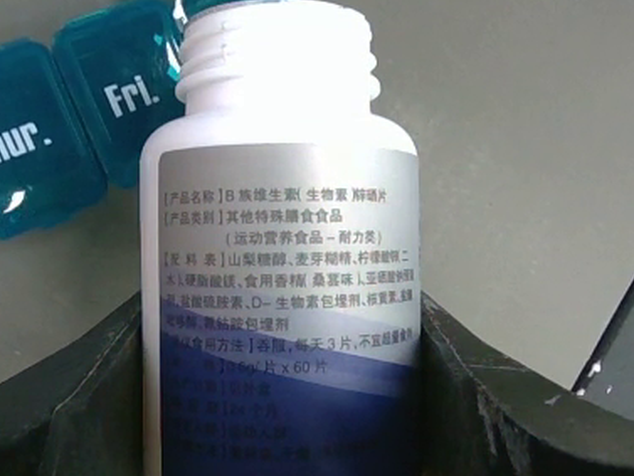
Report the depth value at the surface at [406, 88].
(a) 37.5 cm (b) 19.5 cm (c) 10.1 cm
(b)

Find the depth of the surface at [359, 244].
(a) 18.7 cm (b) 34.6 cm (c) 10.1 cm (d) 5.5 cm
(c)

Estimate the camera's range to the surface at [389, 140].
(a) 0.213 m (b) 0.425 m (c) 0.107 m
(c)

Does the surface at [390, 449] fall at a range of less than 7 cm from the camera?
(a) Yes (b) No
(b)

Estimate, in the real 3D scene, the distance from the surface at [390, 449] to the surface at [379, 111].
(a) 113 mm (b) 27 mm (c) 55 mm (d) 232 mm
(a)

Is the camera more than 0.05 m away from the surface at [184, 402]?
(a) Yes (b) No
(a)

